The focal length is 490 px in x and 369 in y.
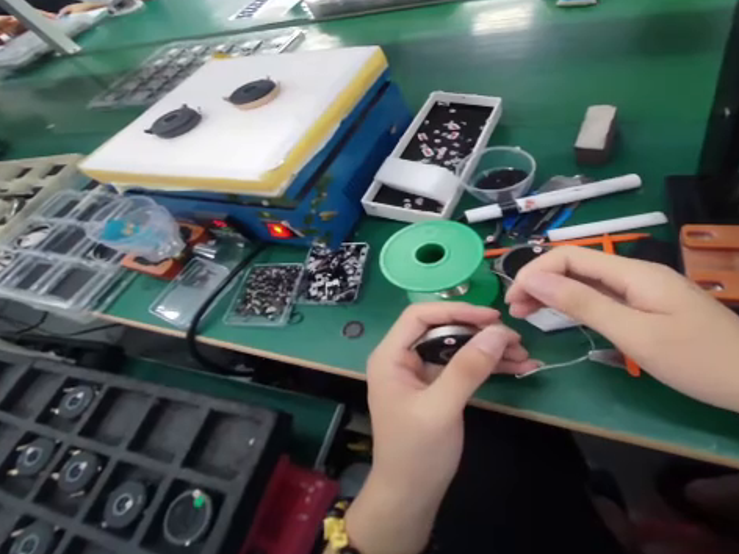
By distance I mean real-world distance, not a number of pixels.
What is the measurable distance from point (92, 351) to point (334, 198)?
0.618 m

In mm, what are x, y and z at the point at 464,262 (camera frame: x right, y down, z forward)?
(63, -14, 328)

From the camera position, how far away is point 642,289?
9.27 inches

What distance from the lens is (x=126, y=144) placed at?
0.423 m

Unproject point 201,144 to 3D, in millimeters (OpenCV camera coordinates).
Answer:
(-139, -145, 389)

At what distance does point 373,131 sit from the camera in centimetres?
43.4

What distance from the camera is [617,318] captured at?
232 mm

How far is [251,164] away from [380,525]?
297mm

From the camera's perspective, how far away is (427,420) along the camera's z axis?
10.90 inches

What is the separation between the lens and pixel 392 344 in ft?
1.000

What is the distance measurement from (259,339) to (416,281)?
0.560ft

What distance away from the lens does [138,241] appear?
490 millimetres

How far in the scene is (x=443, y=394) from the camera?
275 millimetres

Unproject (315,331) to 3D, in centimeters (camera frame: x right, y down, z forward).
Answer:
(-4.2, 5.3, 42.3)

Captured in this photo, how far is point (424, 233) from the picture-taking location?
0.351 meters
